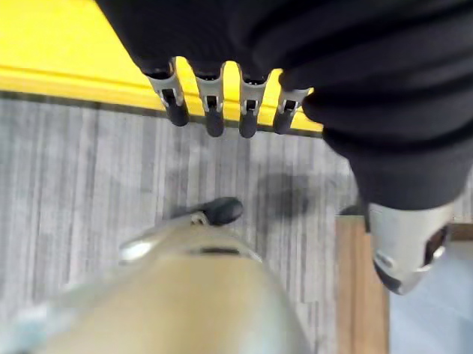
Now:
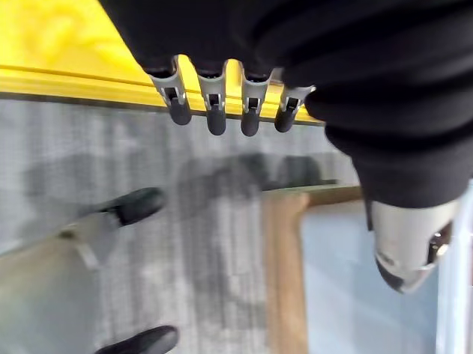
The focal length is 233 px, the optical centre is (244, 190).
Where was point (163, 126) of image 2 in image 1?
[246, 142]
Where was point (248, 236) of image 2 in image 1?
[320, 261]
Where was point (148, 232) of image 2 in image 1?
[222, 239]
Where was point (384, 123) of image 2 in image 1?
on the gripper
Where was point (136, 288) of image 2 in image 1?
hidden
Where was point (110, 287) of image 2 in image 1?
hidden
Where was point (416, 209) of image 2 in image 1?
on the gripper
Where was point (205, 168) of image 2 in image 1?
[279, 183]
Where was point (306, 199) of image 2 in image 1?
hidden
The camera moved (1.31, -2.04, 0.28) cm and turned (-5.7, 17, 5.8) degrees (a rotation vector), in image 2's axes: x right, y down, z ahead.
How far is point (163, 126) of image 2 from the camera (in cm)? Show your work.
In image 1: (246, 142)
Lens distortion: small
With the camera's turn undone = (246, 142) rotated by (5.7, -17, -5.8) degrees = (167, 118)
Disparity in y = 118 − 126 = -8 px, too small to triangulate
Estimated depth ≈ 59.6 cm
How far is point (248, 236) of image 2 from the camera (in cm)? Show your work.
In image 1: (320, 261)
Lens distortion: small
With the camera's turn undone = (320, 261) rotated by (5.7, -17, -5.8) degrees = (253, 229)
Disparity in y = 229 − 236 = -7 px, too small to triangulate
Estimated depth ≈ 70.2 cm
